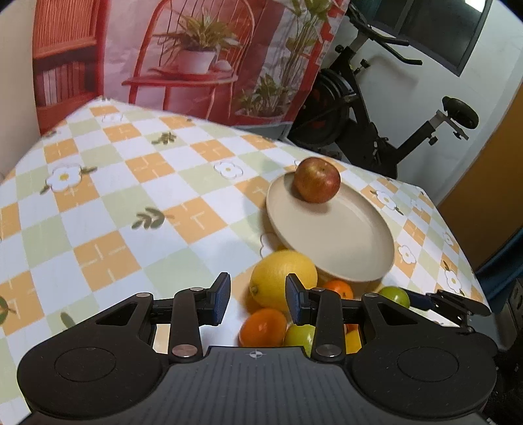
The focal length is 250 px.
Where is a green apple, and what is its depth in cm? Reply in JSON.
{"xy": [396, 294], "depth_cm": 23.2}
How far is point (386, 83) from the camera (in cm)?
116.7
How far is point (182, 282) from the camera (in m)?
0.219
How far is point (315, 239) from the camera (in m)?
0.308
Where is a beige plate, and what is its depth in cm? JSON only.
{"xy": [344, 235], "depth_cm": 32.9}
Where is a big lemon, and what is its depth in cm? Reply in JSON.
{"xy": [269, 273], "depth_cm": 19.8}
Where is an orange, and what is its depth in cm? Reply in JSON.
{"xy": [265, 328], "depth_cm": 18.0}
